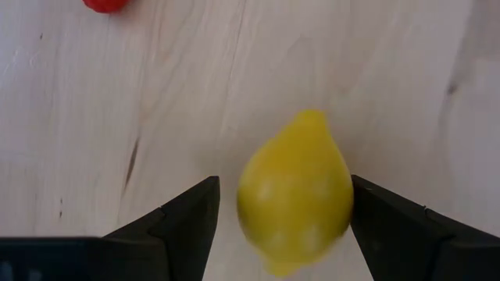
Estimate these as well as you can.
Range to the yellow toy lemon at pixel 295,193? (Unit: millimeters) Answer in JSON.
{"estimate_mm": 82}
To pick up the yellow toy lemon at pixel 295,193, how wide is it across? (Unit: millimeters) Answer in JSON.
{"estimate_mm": 43}
